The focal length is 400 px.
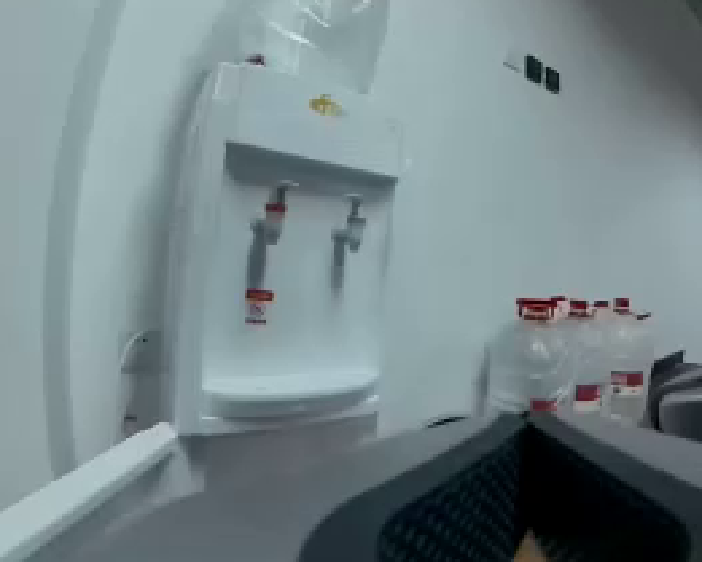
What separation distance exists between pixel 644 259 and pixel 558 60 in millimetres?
1164

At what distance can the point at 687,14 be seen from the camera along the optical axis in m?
1.905

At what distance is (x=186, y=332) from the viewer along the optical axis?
46.3cm

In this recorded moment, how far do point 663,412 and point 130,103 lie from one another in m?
0.937

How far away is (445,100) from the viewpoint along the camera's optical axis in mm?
1098

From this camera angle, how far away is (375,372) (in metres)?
0.595

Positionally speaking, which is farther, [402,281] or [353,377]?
[402,281]

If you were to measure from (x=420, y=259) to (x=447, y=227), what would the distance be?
13.5cm

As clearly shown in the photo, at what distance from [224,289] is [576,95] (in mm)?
1592

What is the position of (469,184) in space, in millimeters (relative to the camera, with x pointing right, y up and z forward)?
(358, 295, 1170)

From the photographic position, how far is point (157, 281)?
818mm

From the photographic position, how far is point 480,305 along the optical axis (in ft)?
4.062

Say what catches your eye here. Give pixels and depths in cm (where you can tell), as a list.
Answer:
- dispenser [286, 259]: 53.7 cm
- door [63, 506]

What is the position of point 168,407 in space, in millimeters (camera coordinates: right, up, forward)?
(-230, -160, 504)

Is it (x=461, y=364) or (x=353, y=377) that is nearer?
(x=353, y=377)

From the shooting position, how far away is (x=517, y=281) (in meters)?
1.309

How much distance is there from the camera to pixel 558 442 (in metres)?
0.090
